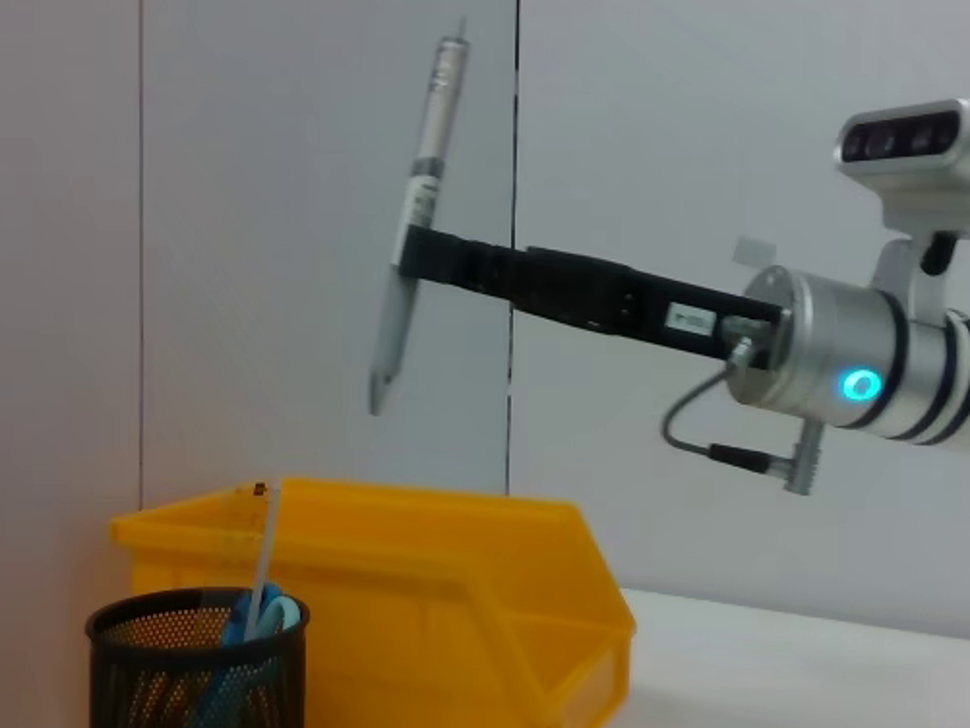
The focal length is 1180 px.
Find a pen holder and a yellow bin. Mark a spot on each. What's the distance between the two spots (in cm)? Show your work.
Pen holder: at (196, 705), depth ~ 42.3 cm
Yellow bin: at (461, 634), depth ~ 49.4 cm
Difference in the image plane ~ 9.1 cm
Depth difference = 49.4 - 42.3 = 7.1 cm
Total distance = sqrt(difference in the image plane**2 + depth difference**2) = sqrt(9.1**2 + 7.1**2) = 11.5 cm
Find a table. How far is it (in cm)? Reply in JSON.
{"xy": [819, 713], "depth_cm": 66.7}
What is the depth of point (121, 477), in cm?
59.4
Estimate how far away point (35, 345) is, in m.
0.543
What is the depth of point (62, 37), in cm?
54.9
